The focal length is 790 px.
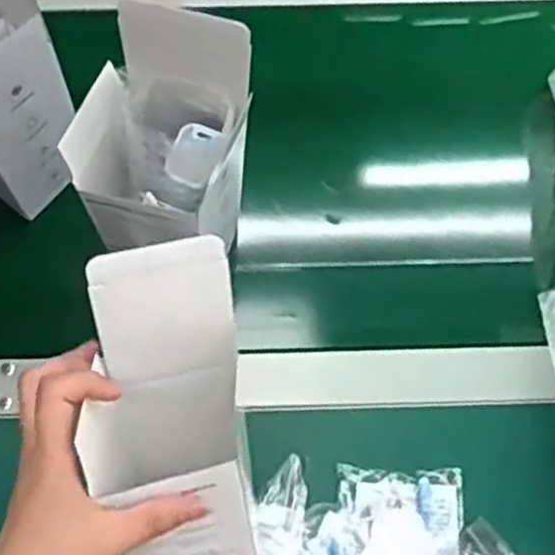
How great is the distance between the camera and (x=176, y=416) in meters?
0.418

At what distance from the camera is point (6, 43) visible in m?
0.444

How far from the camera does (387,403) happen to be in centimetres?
58.2

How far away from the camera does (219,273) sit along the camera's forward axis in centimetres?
39.6

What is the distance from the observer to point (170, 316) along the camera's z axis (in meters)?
0.399

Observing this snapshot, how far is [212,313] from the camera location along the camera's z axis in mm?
404

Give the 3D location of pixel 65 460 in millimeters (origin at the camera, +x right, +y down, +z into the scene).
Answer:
(-100, 85, 360)

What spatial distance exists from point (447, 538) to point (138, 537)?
253 millimetres

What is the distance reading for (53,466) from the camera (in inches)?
14.20

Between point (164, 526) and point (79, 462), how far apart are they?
0.168 feet

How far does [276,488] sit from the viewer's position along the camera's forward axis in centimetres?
53.9

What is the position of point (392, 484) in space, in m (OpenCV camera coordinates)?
(0.078, 0.143, 0.549)

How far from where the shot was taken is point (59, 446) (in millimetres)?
360

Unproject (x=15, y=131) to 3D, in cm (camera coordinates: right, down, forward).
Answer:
(-17.2, -9.5, 50.6)

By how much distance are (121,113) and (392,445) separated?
0.307 m
